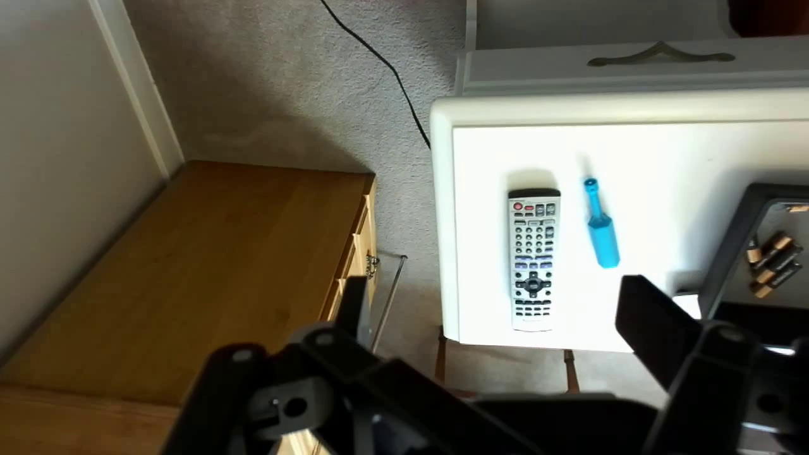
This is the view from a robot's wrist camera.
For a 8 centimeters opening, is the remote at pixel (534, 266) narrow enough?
Yes.
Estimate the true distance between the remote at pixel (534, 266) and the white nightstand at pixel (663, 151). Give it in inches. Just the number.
6.5
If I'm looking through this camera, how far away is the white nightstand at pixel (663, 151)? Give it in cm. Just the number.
41.5
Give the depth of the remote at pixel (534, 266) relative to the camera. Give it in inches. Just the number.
19.5
